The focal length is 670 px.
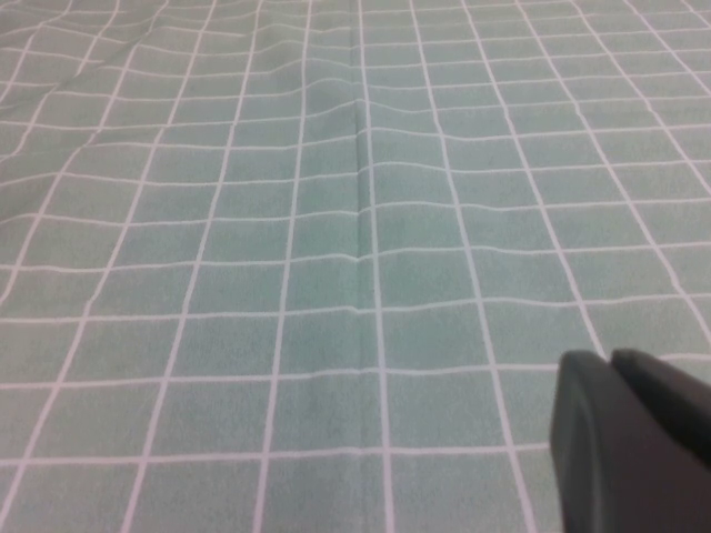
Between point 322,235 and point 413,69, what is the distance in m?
0.202

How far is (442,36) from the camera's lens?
543 mm

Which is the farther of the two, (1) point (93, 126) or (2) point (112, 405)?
(1) point (93, 126)

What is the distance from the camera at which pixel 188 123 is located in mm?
463

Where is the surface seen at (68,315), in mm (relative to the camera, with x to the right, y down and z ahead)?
(-135, 20, 328)

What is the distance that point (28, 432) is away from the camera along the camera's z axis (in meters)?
0.276

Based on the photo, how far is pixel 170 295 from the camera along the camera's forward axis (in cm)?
33.5

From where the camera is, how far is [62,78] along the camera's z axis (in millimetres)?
524

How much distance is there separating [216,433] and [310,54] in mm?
347

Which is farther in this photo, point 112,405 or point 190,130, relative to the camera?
point 190,130

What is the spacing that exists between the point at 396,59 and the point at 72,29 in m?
0.292

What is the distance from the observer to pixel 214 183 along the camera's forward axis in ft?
1.339

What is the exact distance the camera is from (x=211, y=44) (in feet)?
1.825

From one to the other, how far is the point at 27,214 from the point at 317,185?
16.7 centimetres

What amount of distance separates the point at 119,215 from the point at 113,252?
33 millimetres

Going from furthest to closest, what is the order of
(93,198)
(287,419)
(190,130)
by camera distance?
1. (190,130)
2. (93,198)
3. (287,419)

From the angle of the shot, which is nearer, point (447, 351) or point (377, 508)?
point (377, 508)

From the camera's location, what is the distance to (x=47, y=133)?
1.511 ft

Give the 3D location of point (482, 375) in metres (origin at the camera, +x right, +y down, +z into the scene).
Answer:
(0.056, 0.042, 0.277)

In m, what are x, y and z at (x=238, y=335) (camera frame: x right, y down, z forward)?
(-0.050, 0.029, 0.309)

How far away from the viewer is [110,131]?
45.8 centimetres

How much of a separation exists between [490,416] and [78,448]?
16.3cm

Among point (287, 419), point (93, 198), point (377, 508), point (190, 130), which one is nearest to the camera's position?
point (377, 508)
